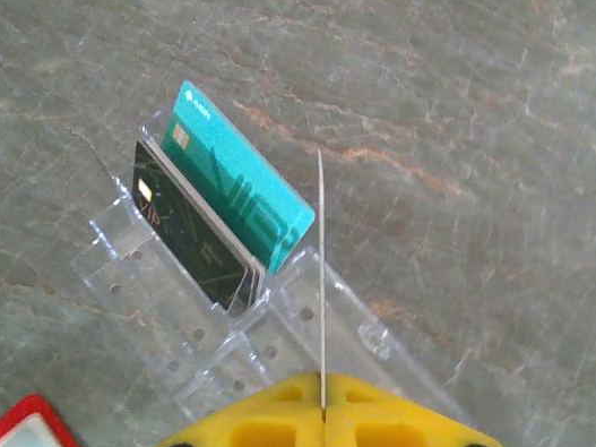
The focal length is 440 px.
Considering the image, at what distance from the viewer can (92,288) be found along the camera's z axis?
0.947 ft

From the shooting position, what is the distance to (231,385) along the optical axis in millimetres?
266

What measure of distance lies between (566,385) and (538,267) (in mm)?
77

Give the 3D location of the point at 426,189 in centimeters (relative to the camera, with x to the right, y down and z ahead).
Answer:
(9.3, -2.4, 31.2)

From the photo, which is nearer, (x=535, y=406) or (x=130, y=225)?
(x=535, y=406)

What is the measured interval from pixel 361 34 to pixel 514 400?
0.964 feet

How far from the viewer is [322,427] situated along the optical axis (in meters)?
0.068

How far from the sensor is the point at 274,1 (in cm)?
37.3

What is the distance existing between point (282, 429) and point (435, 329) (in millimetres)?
228

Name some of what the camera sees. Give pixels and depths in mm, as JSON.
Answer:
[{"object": "black card", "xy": [188, 238], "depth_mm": 221}, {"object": "teal card", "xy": [239, 195], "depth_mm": 209}]

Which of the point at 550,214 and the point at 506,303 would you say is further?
the point at 550,214

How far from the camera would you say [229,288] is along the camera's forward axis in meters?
0.214

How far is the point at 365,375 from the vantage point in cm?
26.8

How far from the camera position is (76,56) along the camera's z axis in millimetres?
353

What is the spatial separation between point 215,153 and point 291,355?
134 millimetres

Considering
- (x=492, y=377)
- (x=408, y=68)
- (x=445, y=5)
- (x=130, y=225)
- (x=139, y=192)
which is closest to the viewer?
(x=139, y=192)

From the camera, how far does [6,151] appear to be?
1.061 feet

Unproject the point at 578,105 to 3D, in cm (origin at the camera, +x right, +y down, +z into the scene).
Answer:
(22.4, -9.4, 33.8)
